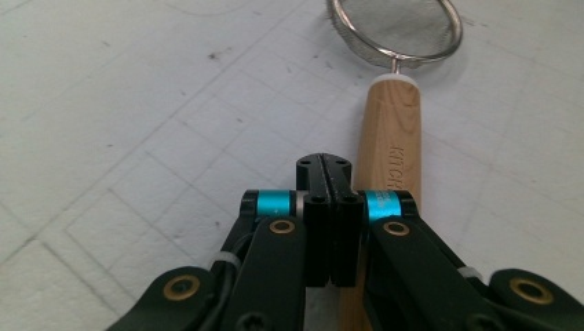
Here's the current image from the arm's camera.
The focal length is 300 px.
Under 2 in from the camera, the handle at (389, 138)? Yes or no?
No

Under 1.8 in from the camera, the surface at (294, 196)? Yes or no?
No

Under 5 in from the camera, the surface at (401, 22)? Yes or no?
No

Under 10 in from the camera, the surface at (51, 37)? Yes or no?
Yes

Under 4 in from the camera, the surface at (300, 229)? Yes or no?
Yes

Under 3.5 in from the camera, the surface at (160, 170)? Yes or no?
No

